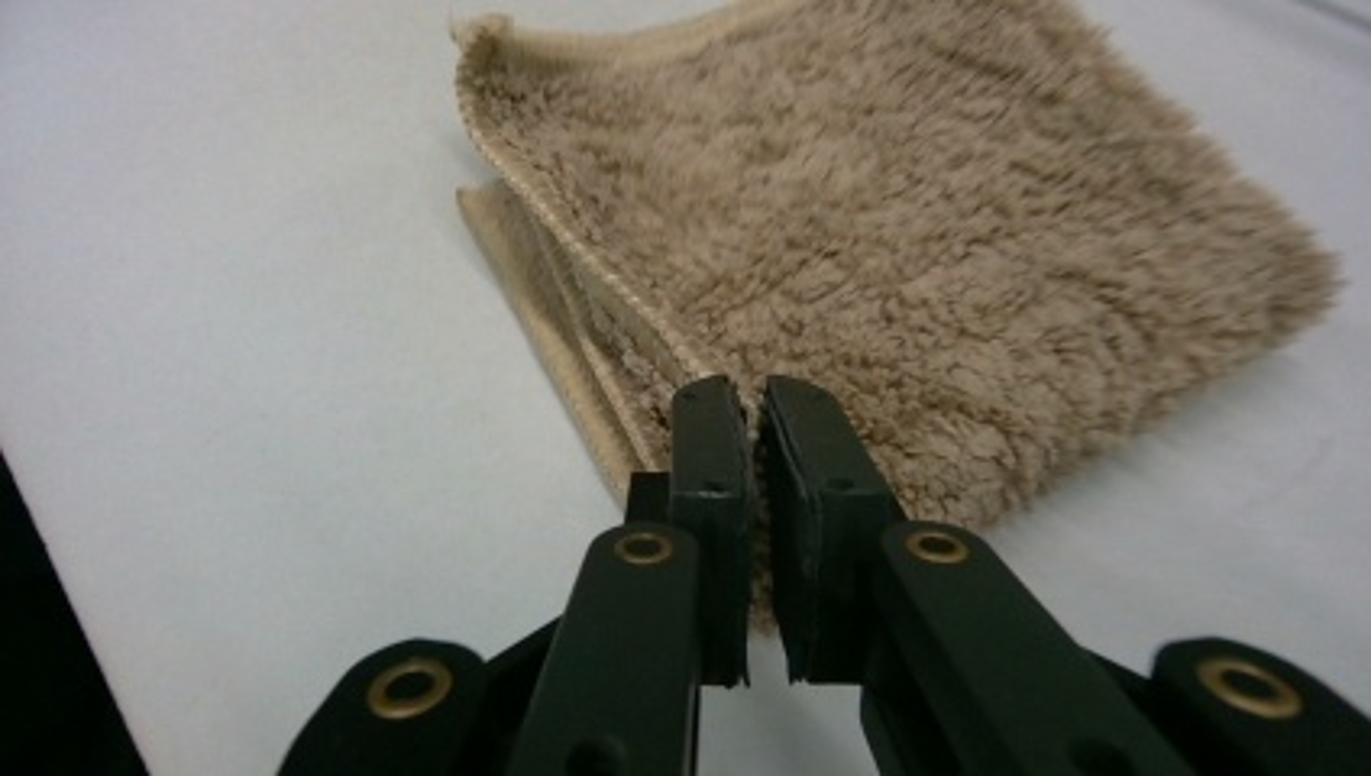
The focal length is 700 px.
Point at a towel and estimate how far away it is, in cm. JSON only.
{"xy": [877, 198], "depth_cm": 13.1}
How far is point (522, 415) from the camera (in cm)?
13.6
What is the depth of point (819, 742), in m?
0.108
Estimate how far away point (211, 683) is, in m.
0.117
